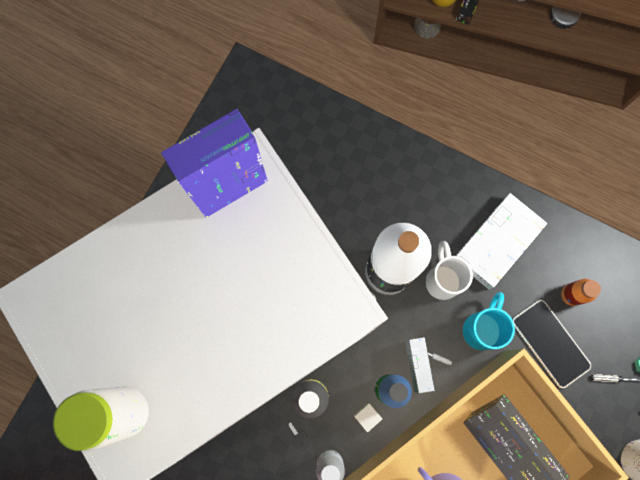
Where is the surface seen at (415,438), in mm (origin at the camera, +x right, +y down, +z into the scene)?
(157, 326, 1101)

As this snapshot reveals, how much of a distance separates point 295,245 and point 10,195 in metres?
1.640

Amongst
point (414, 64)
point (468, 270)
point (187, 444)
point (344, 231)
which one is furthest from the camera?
point (414, 64)

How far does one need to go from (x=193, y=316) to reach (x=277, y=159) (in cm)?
22.5

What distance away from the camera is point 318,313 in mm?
828

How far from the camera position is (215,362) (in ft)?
2.680

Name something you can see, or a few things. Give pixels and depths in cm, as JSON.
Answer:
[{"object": "jar", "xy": [99, 417], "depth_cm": 65.9}]

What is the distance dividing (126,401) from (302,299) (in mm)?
237

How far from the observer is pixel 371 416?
119.0 centimetres

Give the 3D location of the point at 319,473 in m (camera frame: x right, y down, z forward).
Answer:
(-0.001, 0.384, 1.104)

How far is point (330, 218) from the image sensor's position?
1295mm

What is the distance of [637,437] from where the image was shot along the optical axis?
3.989 ft

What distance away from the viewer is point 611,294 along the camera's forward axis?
1265 mm

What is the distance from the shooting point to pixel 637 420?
4.008 ft

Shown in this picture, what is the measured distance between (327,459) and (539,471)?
358mm

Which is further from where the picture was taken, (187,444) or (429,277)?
(429,277)

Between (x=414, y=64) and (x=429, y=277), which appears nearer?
(x=429, y=277)

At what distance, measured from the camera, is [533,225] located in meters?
1.252
